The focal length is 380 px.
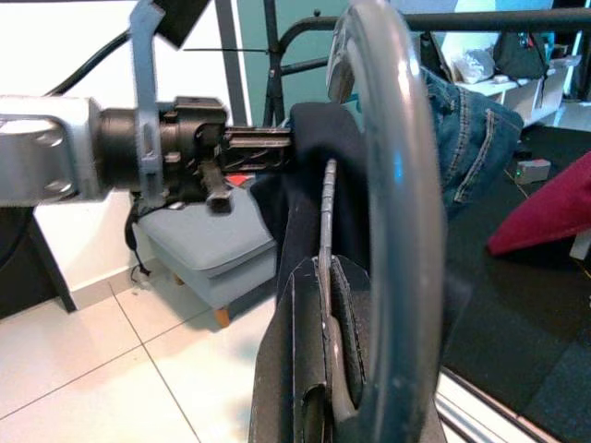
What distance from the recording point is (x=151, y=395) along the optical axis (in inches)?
41.81

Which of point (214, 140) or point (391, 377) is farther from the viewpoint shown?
point (214, 140)

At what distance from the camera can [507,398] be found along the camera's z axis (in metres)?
0.95

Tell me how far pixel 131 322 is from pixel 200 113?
1.27 meters

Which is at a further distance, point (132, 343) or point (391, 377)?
point (132, 343)

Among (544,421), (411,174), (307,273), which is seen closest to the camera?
(411,174)

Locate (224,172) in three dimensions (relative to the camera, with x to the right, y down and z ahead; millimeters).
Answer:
(-41, -28, 227)

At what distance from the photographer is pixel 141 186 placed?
8.61 inches

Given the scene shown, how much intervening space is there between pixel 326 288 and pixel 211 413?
1.07 m

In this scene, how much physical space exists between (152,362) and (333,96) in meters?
1.24

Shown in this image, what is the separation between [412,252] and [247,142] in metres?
0.18

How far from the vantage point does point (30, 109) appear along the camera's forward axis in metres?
0.18

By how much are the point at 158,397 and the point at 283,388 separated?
1.17 meters

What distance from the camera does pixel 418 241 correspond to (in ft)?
0.19

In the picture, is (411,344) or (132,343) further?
(132,343)

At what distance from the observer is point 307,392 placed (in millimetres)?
62

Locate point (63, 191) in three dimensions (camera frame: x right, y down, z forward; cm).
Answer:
(-12.1, -1.4, 19.9)

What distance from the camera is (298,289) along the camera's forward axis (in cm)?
8.1

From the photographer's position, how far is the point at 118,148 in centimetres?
20.6

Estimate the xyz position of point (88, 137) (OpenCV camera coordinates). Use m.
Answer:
(-0.105, -0.041, 0.193)

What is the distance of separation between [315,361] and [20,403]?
1.38 m

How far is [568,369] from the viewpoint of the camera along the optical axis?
0.99m

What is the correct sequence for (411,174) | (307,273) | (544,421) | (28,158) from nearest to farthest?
(411,174) < (307,273) < (28,158) < (544,421)
